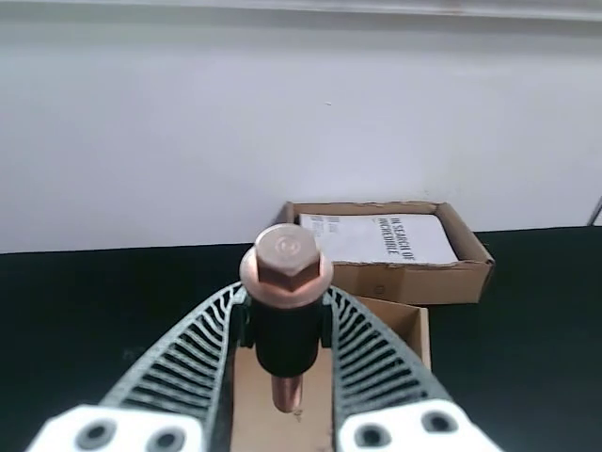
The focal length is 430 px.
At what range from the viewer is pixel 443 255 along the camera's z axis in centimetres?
40.7

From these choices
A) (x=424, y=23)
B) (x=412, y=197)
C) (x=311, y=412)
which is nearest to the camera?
(x=311, y=412)

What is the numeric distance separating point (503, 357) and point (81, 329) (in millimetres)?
361

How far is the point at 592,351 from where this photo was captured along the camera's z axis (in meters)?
0.364

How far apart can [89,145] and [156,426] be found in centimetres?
39.3

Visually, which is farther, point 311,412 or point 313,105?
point 313,105

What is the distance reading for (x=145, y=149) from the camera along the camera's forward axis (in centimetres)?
41.7

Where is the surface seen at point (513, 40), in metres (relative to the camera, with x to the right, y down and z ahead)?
(0.203, -0.169, 0.402)

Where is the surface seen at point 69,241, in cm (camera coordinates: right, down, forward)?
(-24.7, 2.3, 46.4)

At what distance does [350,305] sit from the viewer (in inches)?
4.52

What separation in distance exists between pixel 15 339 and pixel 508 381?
406 mm

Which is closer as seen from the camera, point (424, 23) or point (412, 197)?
point (424, 23)

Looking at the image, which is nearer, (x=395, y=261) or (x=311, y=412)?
(x=311, y=412)

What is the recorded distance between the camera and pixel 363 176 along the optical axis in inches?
18.11

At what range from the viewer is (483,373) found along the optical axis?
1.125 ft

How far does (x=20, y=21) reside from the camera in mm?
346

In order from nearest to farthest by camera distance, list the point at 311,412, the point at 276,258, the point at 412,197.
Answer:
1. the point at 276,258
2. the point at 311,412
3. the point at 412,197

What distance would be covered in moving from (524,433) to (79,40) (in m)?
0.461

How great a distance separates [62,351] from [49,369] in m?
0.018

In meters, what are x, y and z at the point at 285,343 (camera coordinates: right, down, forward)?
(-0.003, 0.034, 0.119)

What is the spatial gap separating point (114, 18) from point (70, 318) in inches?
10.31

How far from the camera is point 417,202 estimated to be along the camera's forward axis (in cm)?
47.5

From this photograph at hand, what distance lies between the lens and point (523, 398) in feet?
1.065
